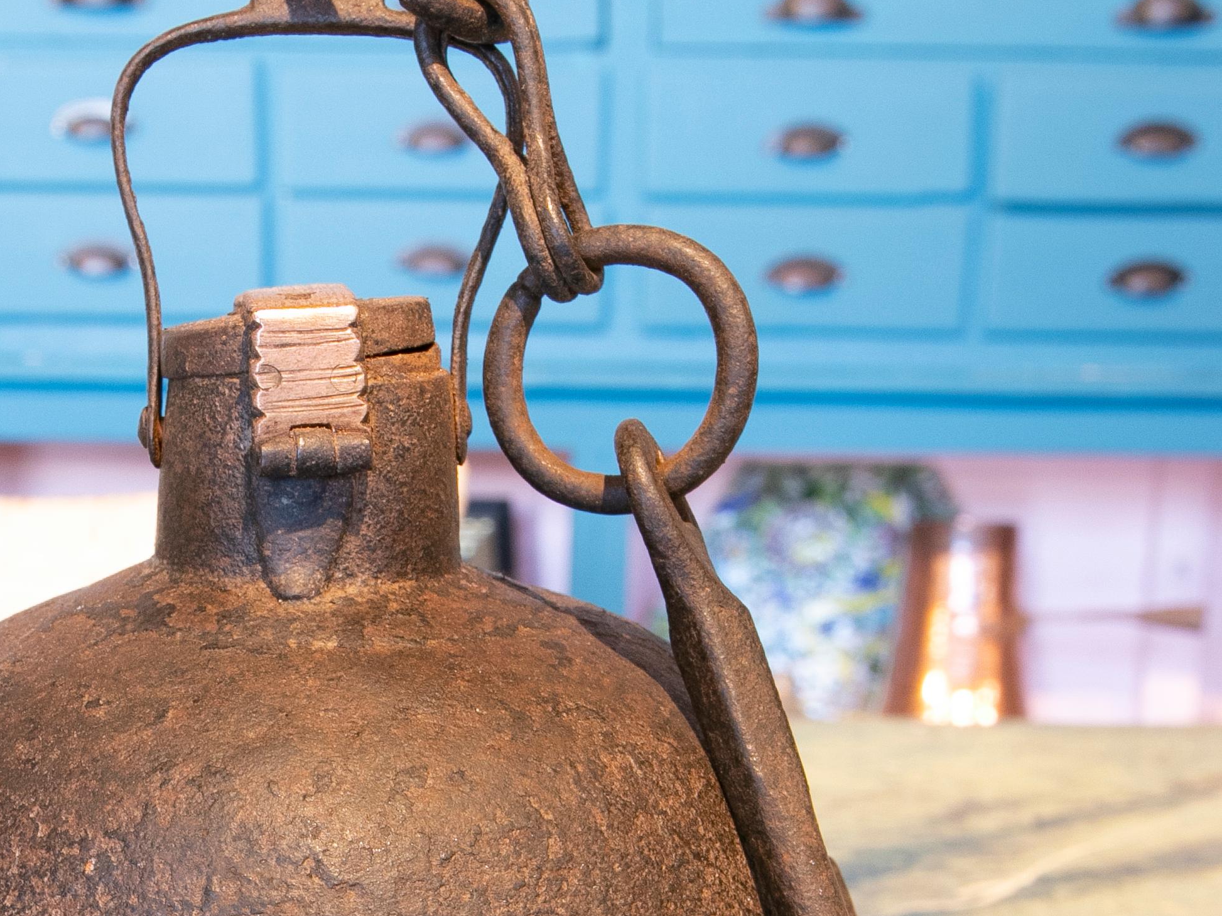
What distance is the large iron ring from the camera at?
86.1 centimeters
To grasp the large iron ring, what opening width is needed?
6.7 centimeters
